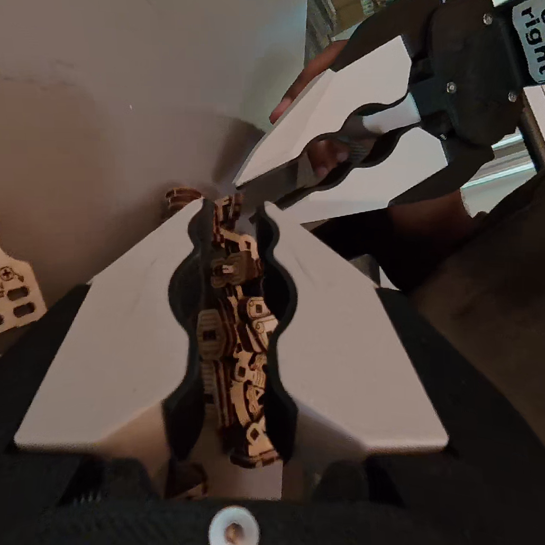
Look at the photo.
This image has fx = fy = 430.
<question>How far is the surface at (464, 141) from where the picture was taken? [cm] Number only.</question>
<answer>21.3</answer>
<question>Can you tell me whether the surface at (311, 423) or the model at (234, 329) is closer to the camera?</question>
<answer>surface at (311, 423)</answer>
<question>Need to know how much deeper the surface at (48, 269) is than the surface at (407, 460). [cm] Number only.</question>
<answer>5.2</answer>
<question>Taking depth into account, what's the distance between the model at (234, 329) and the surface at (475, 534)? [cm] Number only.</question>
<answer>11.0</answer>
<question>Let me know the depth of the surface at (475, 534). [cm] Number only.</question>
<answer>5.9</answer>
